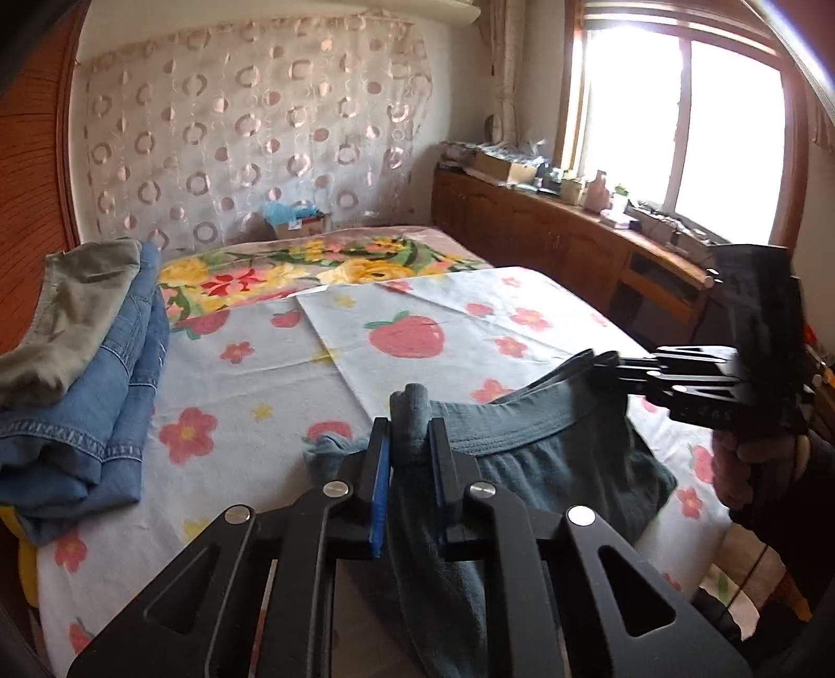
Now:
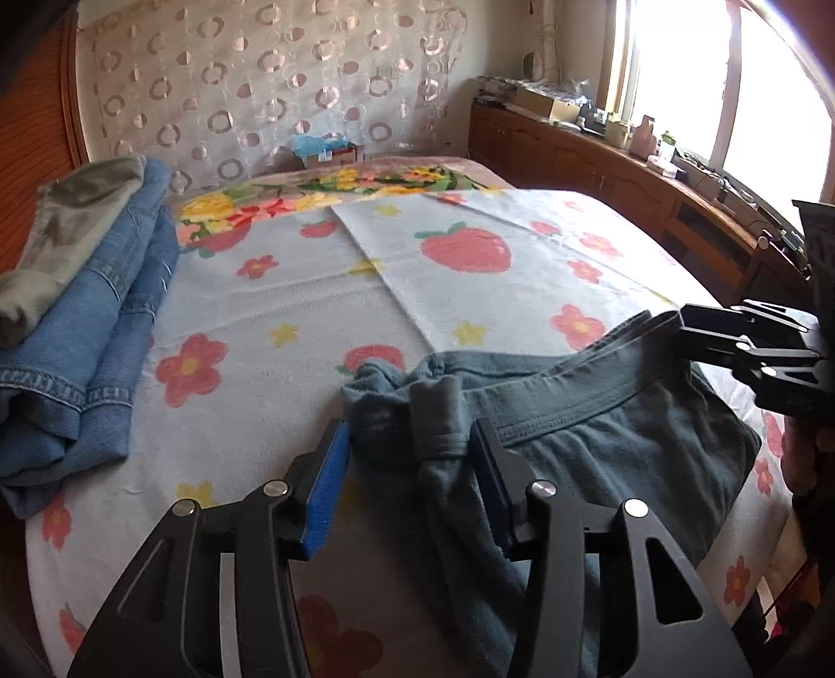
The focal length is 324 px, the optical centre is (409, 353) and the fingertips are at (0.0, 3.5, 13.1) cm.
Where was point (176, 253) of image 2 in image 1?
[167, 332]
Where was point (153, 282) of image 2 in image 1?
[152, 360]
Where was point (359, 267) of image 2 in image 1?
[318, 356]
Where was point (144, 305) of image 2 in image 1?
[147, 380]
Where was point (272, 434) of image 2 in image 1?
[255, 486]
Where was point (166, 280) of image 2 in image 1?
[162, 358]
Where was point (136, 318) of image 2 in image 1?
[141, 391]
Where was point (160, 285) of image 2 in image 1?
[158, 363]
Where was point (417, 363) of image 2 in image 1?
[361, 435]
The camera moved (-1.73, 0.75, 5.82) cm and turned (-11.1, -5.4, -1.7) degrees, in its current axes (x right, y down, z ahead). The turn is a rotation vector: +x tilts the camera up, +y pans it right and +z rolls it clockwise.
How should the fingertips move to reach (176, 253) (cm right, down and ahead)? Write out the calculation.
Match in image 1: (167, 332)
Lens distortion: too large to triangulate
Depth ≈ 22.6 cm
Right of the camera ≈ -21.0 cm
Down from the camera ≈ -9.0 cm
Offset = (right, down, depth) - fingertips = (-21.0, -9.0, 22.6) - (0.0, 3.5, 13.1) = (-21.0, -12.5, 9.5) cm
Would the fingertips close on that exact spot? no
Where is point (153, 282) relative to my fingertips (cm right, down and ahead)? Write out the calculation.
Match in image 1: (152, 360)
Lens distortion: too large to triangulate
Depth ≈ 17.6 cm
Right of the camera ≈ -18.6 cm
Down from the camera ≈ -5.1 cm
Offset = (right, down, depth) - fingertips = (-18.6, -5.1, 17.6) - (0.0, 3.5, 13.1) = (-18.6, -8.6, 4.5) cm
Would the fingertips close on that exact spot? no
